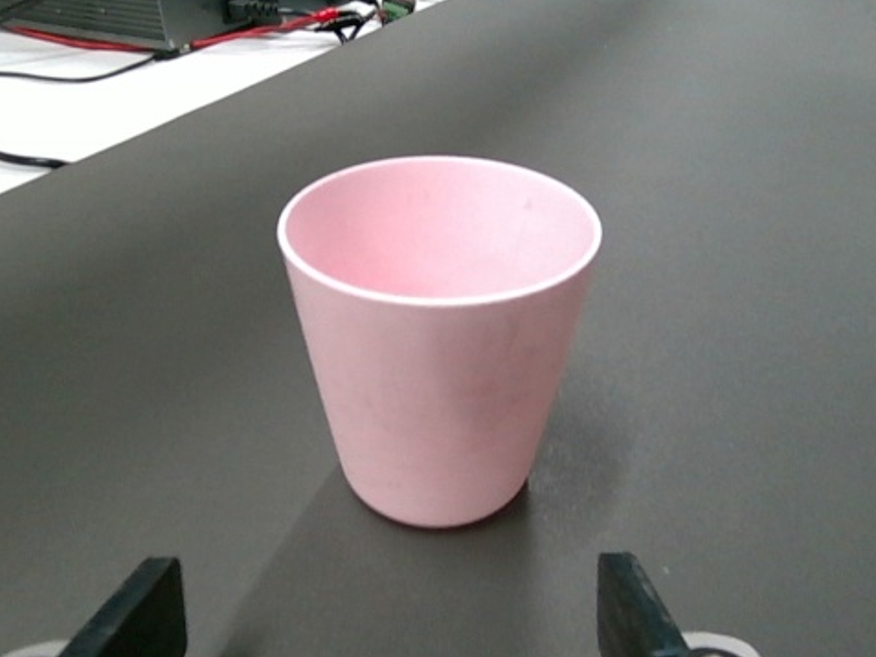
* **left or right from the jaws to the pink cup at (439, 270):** Right.
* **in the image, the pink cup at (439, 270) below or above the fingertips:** Above.
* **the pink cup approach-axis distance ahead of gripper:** 0.053 meters.
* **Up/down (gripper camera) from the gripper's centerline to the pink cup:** Up.
